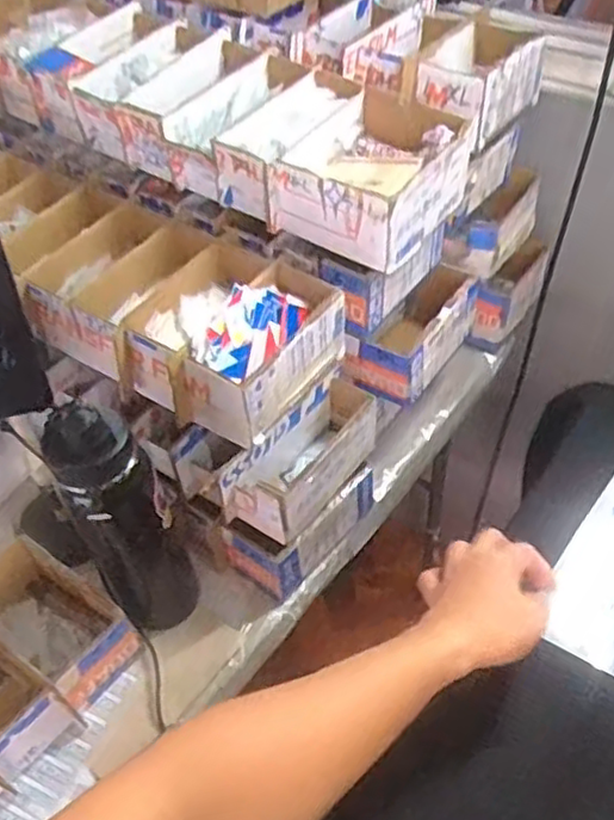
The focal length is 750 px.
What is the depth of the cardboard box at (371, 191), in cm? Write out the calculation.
Opposite edges: (286, 152), (450, 217)
Physical span ≈ 17.4 cm
Span in the image = √((450 - 286)² + (217 - 152)²) = 176 px
Distance from the camera = focal length × physical span / span in the image = 750 × 17.4 / 176 = 74.1 cm
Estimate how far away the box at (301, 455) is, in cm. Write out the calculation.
Opposite edges: (228, 521), (361, 388)
Physical span ≈ 18.4 cm
Span in the image = √((361 - 228)² + (521 - 388)²) = 188 px
Distance from the camera = focal length × physical span / span in the image = 750 × 18.4 / 188 = 73.4 cm
